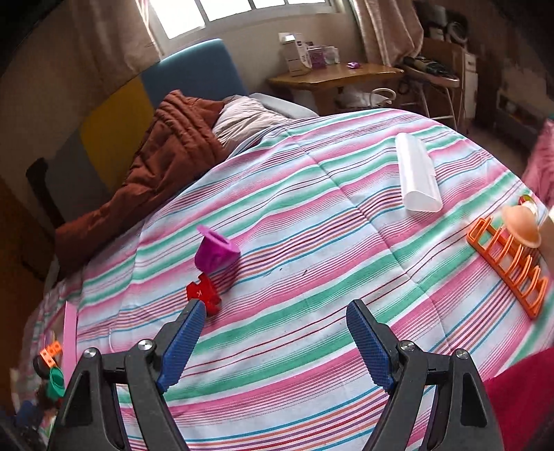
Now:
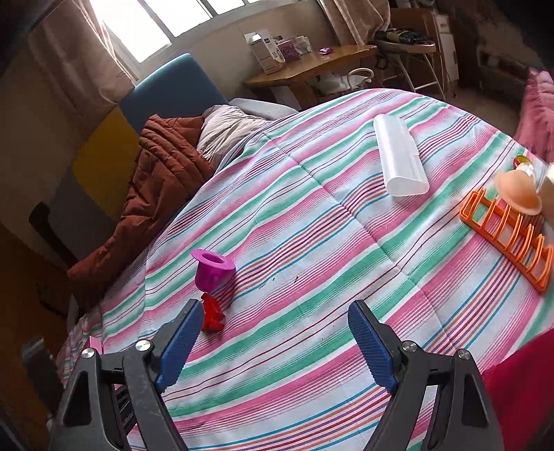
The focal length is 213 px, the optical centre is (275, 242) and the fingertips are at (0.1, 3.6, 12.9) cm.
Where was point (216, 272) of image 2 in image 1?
[220, 253]
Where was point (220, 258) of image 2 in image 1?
[225, 240]
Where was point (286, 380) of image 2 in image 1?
[283, 376]
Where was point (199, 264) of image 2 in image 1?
[202, 243]
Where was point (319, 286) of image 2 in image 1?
[329, 282]
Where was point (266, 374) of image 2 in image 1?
[261, 368]
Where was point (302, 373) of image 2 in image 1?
[302, 370]
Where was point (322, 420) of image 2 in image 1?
[319, 421]
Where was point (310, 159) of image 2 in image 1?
[329, 161]
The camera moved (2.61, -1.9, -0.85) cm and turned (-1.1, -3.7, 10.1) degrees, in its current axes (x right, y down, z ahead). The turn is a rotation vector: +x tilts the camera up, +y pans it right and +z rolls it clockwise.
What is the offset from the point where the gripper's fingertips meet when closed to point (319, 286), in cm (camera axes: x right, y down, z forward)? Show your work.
In image 1: (329, 282)
Lens distortion: small
With the camera's turn undone = (329, 282) rotated by (1.1, 3.7, -10.1) degrees = (350, 267)
Disparity in x = 350 − 319 = 31 px
Pixels from centre = 350 − 275 = 75 px
Depth = (focal length × move right − pixels from centre × move ahead) ÷ disparity = (213 × 2.61 − 75 × (-0.85)) ÷ 31 = (555.93 − (-63.75)) ÷ 31 = 619.68 ÷ 31 = 20.0 cm
Right of the camera ≈ 4.3 cm
Down from the camera ≈ 4.3 cm
Offset = (right, down, depth) − fingertips = (4.3, 4.3, 20.0) − (0.1, 3.6, 12.9) = (4.2, 0.7, 7.1) cm
Between the fingers? no
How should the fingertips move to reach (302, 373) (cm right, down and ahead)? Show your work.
In image 1: (302, 370)
Lens distortion: large, but it has little effect on this depth
With the camera's turn undone = (302, 370) rotated by (1.1, 3.7, -10.1) degrees = (338, 358)
Disparity in x = 338 − 302 = 36 px
Pixels from centre = 338 − 275 = 63 px
Depth = (focal length × move right − pixels from centre × move ahead) ÷ disparity = (213 × 2.61 − 63 × (-0.85)) ÷ 36 = (555.93 − (-53.55)) ÷ 36 = 609.48 ÷ 36 = 16.9 cm
Right of the camera ≈ 2.5 cm
Down from the camera ≈ 12.1 cm
Offset = (right, down, depth) − fingertips = (2.5, 12.1, 16.9) − (0.1, 3.6, 12.9) = (2.4, 8.5, 4.0) cm
Between the fingers? no
